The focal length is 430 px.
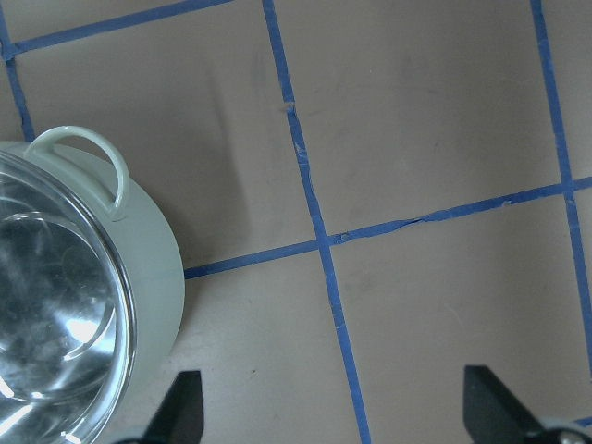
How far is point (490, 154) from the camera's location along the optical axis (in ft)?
1.293

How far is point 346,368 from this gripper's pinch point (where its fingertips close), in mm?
272

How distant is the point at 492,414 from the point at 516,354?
33.7 cm

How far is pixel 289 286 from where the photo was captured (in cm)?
40.7

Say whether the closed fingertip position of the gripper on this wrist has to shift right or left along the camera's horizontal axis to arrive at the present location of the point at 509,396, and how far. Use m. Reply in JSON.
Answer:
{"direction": "right", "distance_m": 0.049}

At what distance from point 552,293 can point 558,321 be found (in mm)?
28

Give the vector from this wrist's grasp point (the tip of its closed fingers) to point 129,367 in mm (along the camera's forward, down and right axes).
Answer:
(123, 39, -125)

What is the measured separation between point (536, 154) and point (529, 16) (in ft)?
0.405

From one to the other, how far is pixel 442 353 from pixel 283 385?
158 millimetres

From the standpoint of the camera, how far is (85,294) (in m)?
0.367

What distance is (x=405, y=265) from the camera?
1.329 ft

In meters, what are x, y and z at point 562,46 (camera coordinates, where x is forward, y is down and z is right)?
(0.384, -0.156, 0.236)

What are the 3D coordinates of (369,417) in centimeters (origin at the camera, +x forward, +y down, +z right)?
(42.1, 19.6, 6.7)

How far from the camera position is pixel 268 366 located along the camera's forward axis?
1.363 feet

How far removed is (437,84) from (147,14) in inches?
10.60

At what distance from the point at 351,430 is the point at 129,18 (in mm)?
441

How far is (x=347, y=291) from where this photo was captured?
16.05 inches

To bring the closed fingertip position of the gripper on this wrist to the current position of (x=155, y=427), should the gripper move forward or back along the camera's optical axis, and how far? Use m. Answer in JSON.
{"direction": "back", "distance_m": 0.049}

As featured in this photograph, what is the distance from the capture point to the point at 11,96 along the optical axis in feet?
1.280

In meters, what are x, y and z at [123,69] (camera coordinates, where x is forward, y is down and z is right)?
(0.387, -0.136, -0.162)

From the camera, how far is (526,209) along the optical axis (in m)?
0.399

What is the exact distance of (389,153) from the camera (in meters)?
0.394
